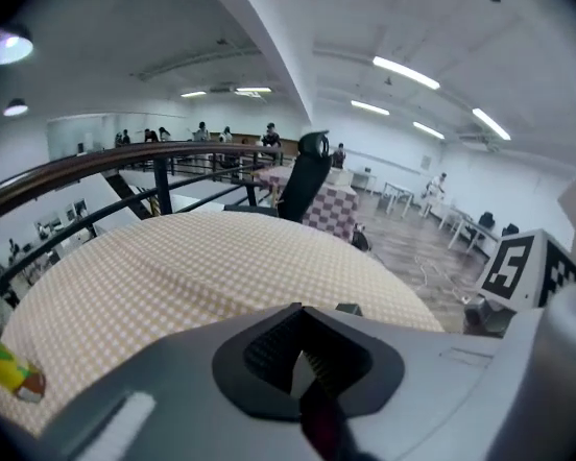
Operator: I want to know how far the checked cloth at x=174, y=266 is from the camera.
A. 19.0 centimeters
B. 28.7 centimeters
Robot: B
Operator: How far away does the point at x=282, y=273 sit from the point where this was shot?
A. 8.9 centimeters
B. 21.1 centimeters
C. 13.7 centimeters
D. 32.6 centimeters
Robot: D
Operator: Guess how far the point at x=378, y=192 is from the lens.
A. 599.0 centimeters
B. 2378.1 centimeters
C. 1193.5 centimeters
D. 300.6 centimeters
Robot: A
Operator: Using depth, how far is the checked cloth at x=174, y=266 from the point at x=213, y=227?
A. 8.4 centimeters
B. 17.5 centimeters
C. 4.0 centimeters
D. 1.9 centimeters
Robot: B
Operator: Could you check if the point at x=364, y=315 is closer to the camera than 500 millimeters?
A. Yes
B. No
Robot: A
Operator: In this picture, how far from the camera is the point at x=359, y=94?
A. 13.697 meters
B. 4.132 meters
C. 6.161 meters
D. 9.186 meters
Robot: B
